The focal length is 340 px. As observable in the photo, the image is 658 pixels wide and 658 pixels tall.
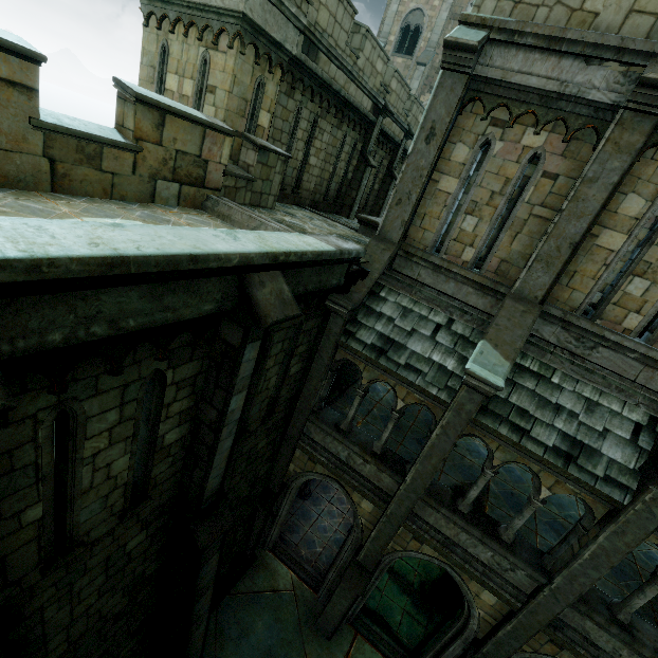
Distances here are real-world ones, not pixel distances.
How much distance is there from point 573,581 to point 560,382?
3.72m

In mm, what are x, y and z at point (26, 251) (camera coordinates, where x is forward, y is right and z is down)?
(2232, -1998, -514)

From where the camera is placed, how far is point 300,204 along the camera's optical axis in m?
13.0

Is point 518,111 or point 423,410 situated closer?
point 518,111

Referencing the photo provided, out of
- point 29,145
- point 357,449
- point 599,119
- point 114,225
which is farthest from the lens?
point 357,449

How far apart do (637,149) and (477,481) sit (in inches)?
267

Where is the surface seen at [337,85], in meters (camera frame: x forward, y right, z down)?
(11.20, 0.30, -8.02)

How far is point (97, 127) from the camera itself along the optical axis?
5.73 meters

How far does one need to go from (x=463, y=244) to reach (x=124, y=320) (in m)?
6.74

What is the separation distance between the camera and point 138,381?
155 inches

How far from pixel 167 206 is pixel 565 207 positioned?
771 cm

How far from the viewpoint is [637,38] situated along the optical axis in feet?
17.5

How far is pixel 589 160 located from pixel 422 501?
7559 mm

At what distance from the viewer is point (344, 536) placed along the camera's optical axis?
12.8m

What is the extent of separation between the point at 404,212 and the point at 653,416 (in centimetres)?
616

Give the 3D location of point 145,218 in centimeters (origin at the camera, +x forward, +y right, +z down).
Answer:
(581, -315, -190)

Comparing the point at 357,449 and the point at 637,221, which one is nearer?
the point at 637,221

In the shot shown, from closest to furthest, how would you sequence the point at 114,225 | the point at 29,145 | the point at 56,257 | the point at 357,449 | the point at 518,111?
the point at 56,257 < the point at 114,225 < the point at 29,145 < the point at 518,111 < the point at 357,449

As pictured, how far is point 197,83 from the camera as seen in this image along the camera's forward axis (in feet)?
28.5

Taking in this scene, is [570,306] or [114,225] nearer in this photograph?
[114,225]

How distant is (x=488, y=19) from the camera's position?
614 centimetres

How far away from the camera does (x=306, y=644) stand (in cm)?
941

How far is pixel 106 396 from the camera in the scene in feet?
12.0
